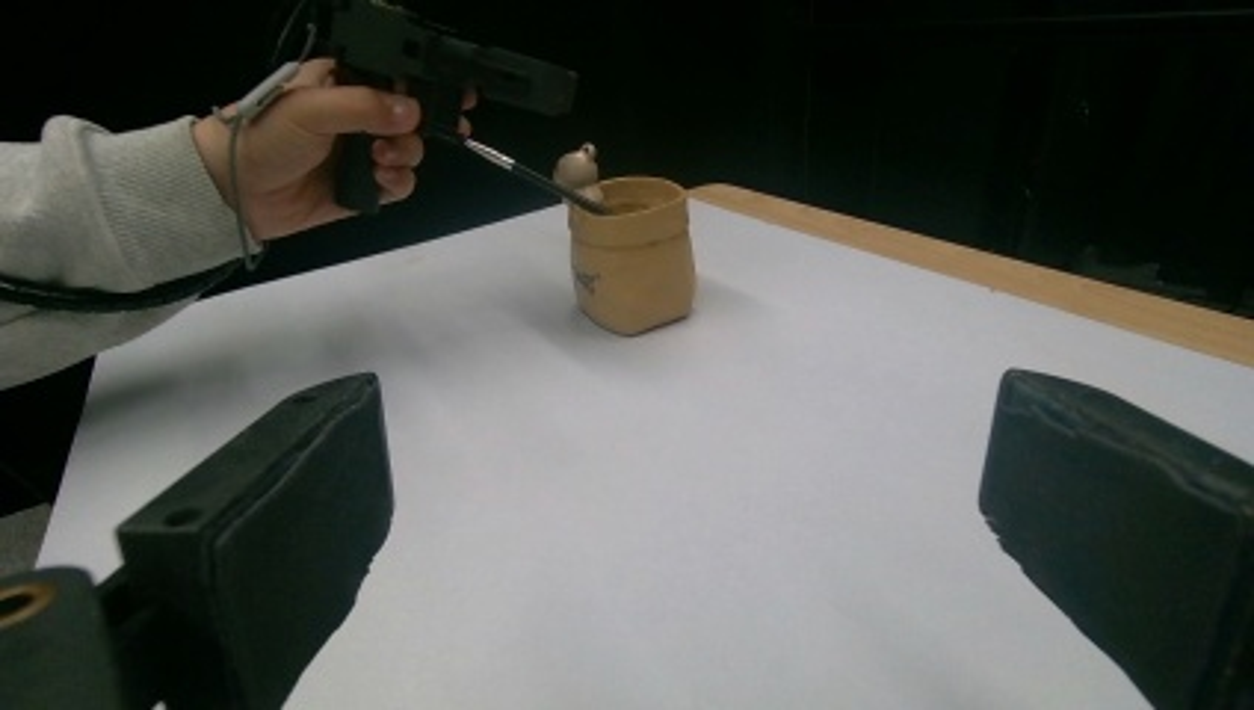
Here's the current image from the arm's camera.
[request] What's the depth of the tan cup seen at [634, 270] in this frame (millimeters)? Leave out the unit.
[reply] 372
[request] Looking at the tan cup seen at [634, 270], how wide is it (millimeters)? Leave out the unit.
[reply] 71
